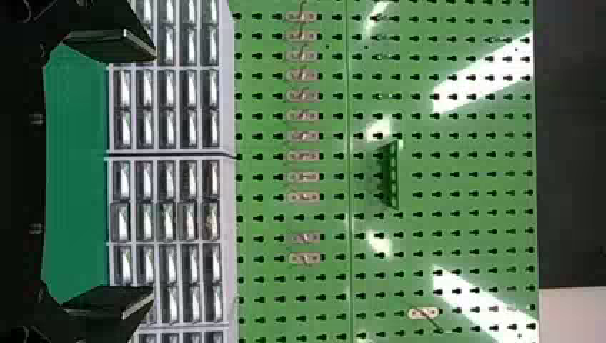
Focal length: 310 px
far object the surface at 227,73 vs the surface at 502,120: the surface at 502,120
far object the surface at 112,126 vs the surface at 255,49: the surface at 255,49
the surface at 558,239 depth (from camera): 876mm
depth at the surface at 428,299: 775mm
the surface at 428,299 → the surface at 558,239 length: 447mm
